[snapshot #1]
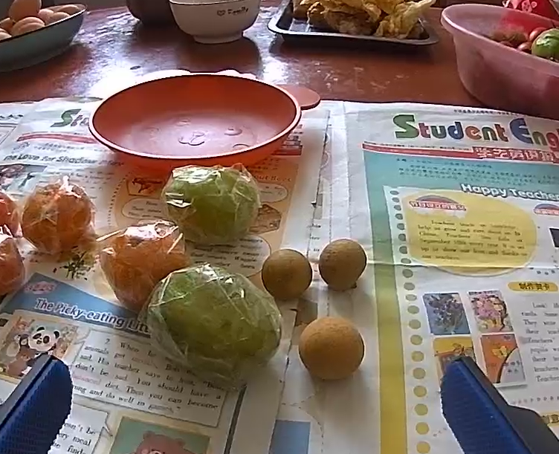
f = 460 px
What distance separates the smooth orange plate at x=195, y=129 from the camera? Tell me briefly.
Somewhere near 342 mm.
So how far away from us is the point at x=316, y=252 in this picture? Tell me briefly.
Somewhere near 242 mm.
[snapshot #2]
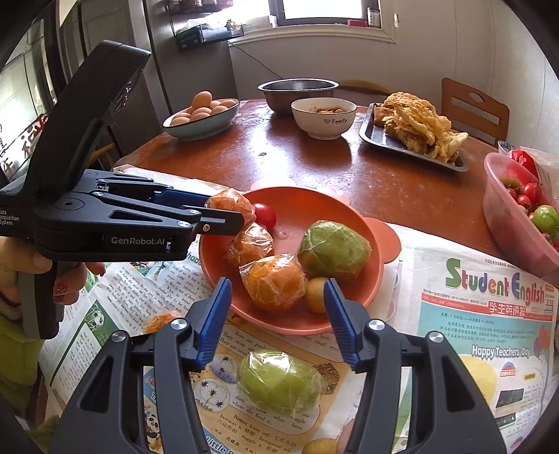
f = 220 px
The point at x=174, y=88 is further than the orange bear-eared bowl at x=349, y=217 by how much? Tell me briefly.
Looks like 505 mm.
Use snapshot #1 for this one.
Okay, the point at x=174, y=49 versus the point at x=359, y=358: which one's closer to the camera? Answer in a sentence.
The point at x=359, y=358 is in front.
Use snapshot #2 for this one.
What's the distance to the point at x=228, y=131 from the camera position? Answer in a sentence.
Its depth is about 419 mm.
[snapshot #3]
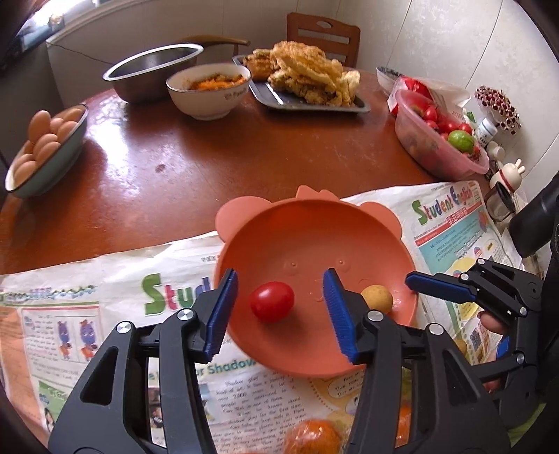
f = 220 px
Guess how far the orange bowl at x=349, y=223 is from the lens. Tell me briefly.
180 mm.
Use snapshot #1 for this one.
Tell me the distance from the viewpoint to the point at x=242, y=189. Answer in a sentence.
I'd estimate 232 mm.
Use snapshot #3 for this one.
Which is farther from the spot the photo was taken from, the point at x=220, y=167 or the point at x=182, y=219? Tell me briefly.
the point at x=220, y=167
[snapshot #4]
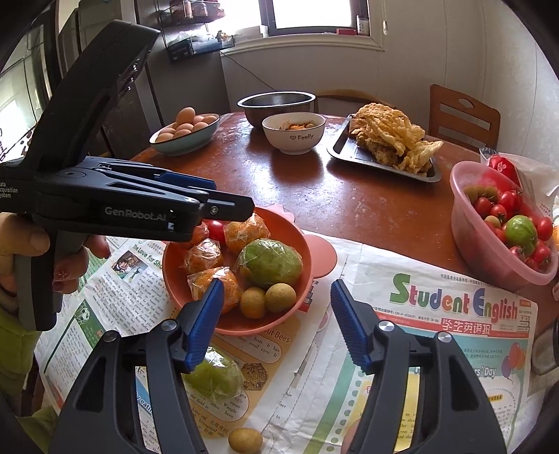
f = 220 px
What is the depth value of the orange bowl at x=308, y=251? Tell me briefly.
190 mm from the camera.
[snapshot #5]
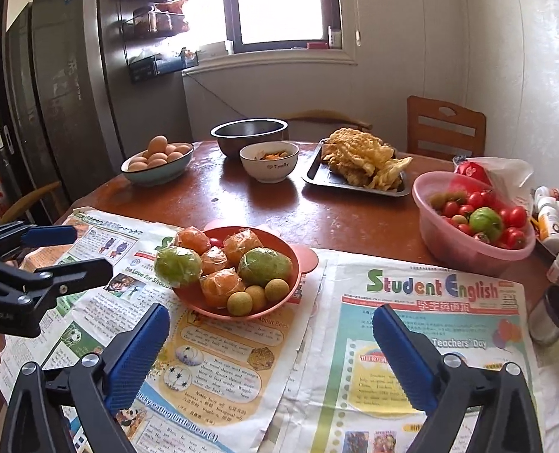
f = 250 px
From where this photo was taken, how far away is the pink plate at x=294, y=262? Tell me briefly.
Roughly 276 mm from the viewpoint.
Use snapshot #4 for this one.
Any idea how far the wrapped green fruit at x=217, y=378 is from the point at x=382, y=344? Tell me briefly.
Best guess: 106 mm.
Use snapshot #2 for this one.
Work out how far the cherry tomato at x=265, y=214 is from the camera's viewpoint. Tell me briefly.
About 198 mm.
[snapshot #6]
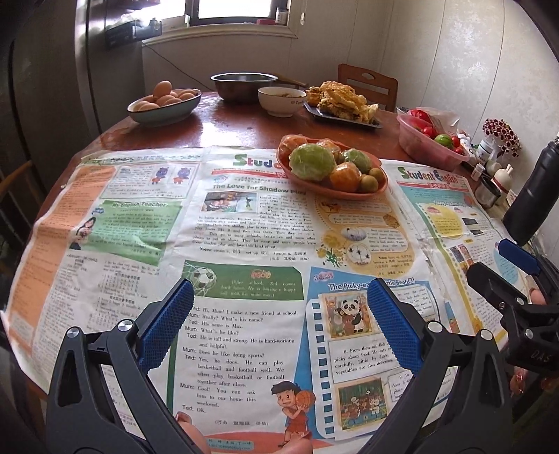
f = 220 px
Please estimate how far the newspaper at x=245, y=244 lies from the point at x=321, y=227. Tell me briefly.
82 mm
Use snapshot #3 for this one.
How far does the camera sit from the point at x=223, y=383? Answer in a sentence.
Its depth is about 114 mm.
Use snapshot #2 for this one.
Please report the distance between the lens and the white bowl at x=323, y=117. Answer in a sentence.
I'd estimate 290 mm.
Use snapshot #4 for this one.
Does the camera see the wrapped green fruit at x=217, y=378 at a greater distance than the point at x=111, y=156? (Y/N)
N
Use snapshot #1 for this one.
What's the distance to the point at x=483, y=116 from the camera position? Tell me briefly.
341 mm.
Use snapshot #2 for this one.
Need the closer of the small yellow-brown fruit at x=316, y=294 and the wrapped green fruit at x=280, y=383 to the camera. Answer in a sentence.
The wrapped green fruit is the nearer one.
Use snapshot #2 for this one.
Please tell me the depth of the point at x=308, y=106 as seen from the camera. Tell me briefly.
366 mm, roughly.
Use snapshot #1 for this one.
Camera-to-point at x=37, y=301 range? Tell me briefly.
214 mm or so.
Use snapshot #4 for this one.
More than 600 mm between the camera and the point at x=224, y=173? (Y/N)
N
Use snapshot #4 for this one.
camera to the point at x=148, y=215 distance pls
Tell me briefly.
Close to 77 mm.
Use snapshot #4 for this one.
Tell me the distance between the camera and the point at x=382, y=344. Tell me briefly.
66 mm from the camera.
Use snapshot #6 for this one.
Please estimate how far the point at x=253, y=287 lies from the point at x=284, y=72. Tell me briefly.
approx 1334 mm
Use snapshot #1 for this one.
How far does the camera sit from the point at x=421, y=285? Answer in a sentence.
The point at x=421, y=285 sits about 223 mm away.
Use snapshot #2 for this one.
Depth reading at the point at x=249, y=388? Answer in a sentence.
The point at x=249, y=388 sits about 93 mm away.
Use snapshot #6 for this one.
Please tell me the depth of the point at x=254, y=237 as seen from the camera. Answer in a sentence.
It's roughly 208 mm from the lens.
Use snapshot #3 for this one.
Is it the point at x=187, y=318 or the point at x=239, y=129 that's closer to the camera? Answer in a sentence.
Pretty sure it's the point at x=187, y=318.
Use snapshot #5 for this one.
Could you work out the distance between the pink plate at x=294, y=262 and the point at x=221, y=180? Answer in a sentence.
The distance is about 305 mm.
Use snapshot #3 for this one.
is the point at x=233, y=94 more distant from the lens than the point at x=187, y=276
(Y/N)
Y
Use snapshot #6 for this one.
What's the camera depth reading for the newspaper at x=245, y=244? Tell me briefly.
202 mm from the camera.
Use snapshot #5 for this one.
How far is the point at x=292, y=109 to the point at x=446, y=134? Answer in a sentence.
I'd say 767 mm.
